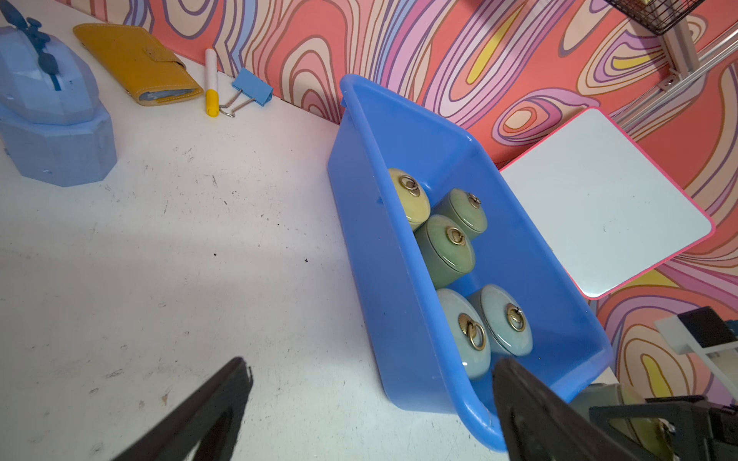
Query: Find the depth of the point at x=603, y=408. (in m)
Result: 0.270 meters
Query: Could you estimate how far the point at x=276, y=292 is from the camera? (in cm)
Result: 26.2 centimeters
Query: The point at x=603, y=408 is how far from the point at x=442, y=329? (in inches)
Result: 9.5 inches
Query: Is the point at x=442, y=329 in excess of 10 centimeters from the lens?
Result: yep
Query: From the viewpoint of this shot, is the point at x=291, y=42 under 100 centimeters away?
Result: yep
